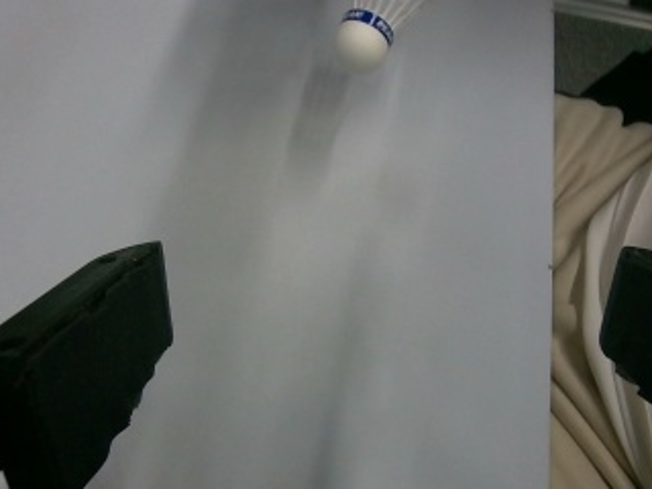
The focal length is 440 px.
What distance is the shuttlecock located at column 367, row 35 from the camera at? Answer in a sentence. -> It's roughly 19.7 centimetres from the lens.
Which one is deeper in the image, the point at column 265, row 347 or the point at column 178, row 170? Answer in a sentence. -> The point at column 178, row 170 is farther.
Hey, which is nearer the camera, the point at column 492, row 459 or the point at column 253, row 100? Answer in a sentence. -> That's the point at column 492, row 459.
